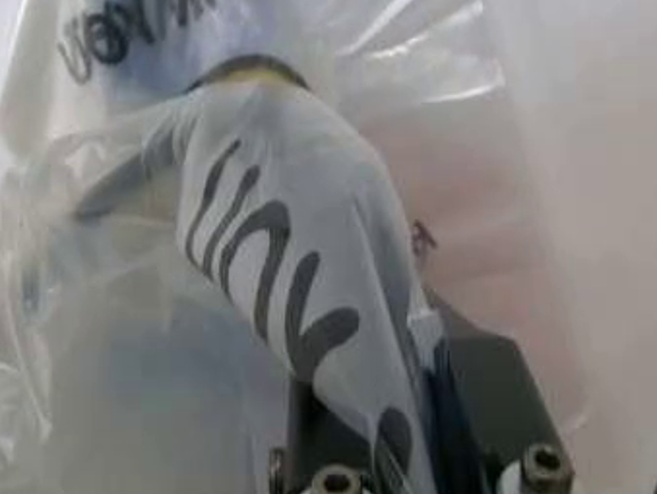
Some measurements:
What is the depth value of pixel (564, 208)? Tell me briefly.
The camera is separated from pixel (564, 208) by 35.8 cm.

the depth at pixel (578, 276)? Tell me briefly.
Seen from the camera, pixel (578, 276) lies at a depth of 36.5 cm.

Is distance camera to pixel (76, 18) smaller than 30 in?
Yes

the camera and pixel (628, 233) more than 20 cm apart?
Yes

